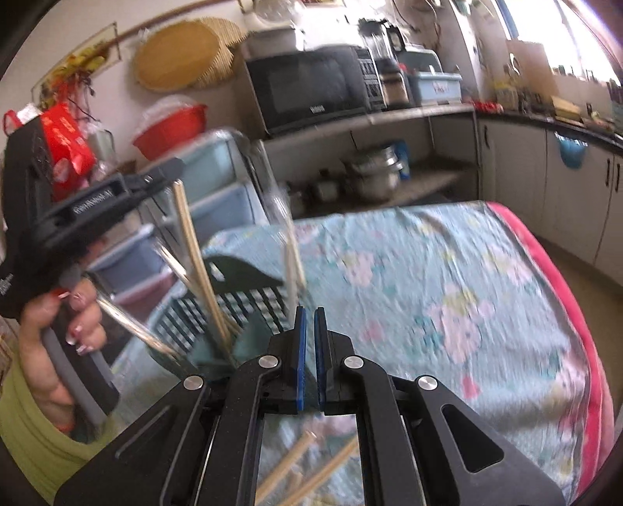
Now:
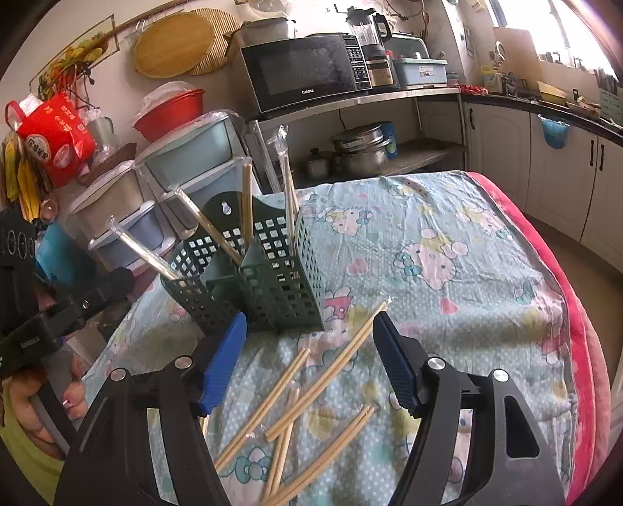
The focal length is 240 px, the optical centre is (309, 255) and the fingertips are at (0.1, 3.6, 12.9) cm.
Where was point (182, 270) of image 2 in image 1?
[171, 334]
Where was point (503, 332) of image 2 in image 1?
[523, 416]
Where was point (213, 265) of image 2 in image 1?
[204, 340]
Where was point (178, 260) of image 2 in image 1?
[166, 324]
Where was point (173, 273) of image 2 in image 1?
[161, 341]
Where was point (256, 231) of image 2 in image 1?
[252, 300]
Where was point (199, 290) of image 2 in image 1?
[187, 367]
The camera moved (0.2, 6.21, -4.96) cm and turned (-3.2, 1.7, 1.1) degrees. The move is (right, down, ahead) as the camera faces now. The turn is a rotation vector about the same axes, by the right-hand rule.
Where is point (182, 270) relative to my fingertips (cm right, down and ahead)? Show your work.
Same point in image 1: (171, 334)
Lens distortion: too large to triangulate
Depth ≈ 28.5 cm
Right of the camera ≈ -16.8 cm
Down from the camera ≈ 1.9 cm
From the fingertips = (right, down, depth) − fingertips = (-16.8, 1.9, 28.5) − (0.1, 3.6, 12.9) = (-16.9, -1.7, 15.6) cm
Between the fingers? no
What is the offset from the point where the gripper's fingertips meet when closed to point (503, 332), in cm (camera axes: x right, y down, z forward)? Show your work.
Same point in image 1: (523, 416)
Lens distortion: too large to triangulate
Depth ≈ 17.7 cm
Right of the camera ≈ 20.1 cm
Down from the camera ≈ 7.9 cm
From the fingertips = (right, down, depth) − fingertips = (20.1, 7.9, 17.7) − (0.1, 3.6, 12.9) = (20.0, 4.3, 4.8) cm
Between the fingers? no
